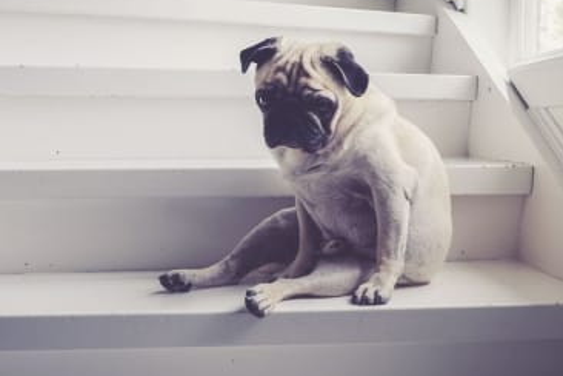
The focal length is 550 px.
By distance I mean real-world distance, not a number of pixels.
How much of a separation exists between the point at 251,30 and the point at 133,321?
940 millimetres

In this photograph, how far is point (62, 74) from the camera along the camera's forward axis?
1.21 metres

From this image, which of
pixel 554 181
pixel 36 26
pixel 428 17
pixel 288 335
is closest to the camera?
pixel 288 335

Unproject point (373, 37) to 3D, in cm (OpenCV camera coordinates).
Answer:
(27, -44, 160)

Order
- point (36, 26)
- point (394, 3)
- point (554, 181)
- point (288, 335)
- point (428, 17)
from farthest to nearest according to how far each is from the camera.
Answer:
point (394, 3), point (428, 17), point (36, 26), point (554, 181), point (288, 335)

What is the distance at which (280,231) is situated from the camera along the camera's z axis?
100 centimetres

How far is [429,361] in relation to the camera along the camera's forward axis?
0.92 m

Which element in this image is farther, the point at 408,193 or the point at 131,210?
the point at 131,210

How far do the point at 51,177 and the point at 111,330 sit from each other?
0.35 m

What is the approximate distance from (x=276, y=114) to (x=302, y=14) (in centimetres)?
77

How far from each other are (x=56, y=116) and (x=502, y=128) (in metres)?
1.01

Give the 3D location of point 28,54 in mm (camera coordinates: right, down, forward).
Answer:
(-638, -336, 1407)

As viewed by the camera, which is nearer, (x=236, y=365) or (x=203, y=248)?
(x=236, y=365)

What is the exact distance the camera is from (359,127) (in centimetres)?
88

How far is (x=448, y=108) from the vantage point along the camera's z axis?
1390mm

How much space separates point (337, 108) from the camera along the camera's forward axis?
0.85 metres

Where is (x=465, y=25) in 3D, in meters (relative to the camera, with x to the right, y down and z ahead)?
(0.53, -0.46, 1.58)

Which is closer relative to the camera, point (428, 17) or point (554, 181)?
point (554, 181)

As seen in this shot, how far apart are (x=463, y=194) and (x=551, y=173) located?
169 millimetres

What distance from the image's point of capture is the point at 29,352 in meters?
0.88

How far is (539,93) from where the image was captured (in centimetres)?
116

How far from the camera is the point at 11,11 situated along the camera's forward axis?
4.47 feet

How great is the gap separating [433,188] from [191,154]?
0.59m
